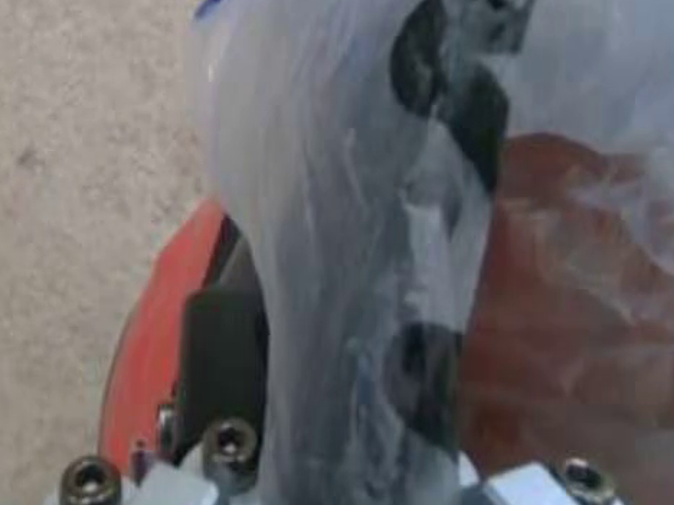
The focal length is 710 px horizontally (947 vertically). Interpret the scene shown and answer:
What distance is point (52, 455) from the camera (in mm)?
384

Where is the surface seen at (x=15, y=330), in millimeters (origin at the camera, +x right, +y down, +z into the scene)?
(-190, 34, 389)

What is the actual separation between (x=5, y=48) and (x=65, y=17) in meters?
0.042

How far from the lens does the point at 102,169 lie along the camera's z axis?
0.428 meters

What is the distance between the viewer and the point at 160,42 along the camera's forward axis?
460 mm

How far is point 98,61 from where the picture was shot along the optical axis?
440 mm

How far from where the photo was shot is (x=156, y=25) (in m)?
0.461

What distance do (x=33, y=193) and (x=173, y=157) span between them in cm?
9.0

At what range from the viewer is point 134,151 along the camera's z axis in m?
0.438

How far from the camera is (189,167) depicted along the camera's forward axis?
44.9 centimetres

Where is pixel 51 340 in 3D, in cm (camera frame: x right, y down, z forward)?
(-17.0, 3.9, 39.6)

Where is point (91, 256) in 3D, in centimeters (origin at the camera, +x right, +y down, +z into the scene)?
(-15.1, 0.2, 41.4)

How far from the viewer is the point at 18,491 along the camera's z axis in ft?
1.226

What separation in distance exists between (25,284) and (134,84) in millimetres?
122

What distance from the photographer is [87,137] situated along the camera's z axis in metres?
0.427
